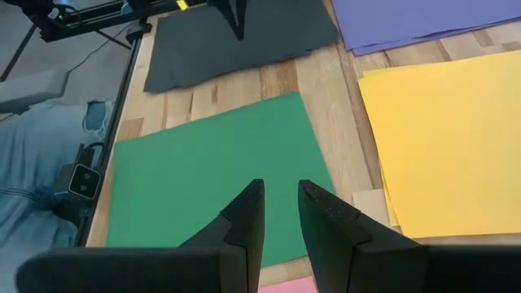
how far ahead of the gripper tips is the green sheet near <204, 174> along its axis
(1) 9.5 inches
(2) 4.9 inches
1

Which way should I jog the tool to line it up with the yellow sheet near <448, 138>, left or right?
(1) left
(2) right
2

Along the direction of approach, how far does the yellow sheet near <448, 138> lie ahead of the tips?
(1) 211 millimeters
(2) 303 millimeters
1

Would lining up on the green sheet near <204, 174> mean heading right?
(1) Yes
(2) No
2

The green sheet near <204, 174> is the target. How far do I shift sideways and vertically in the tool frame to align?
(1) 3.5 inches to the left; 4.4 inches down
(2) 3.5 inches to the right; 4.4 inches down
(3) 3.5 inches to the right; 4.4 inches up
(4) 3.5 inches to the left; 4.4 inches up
1

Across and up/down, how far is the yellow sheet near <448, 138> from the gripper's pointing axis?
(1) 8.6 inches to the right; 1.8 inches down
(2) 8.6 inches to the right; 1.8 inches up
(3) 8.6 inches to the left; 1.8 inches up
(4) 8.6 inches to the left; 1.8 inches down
1

